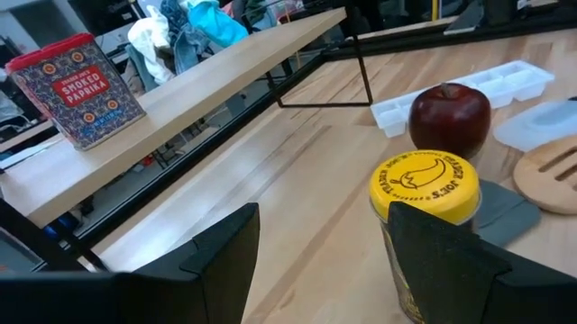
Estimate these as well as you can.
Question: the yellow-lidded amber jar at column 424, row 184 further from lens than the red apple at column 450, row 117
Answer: Nope

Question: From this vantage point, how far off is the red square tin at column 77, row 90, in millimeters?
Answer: Approx. 256mm

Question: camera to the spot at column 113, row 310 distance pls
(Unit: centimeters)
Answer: Approx. 3.6cm

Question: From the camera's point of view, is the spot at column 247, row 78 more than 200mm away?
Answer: Yep

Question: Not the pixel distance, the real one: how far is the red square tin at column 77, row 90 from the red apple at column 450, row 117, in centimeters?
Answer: Approx. 33.1cm

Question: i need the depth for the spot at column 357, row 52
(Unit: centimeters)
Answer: Approx. 43.7cm

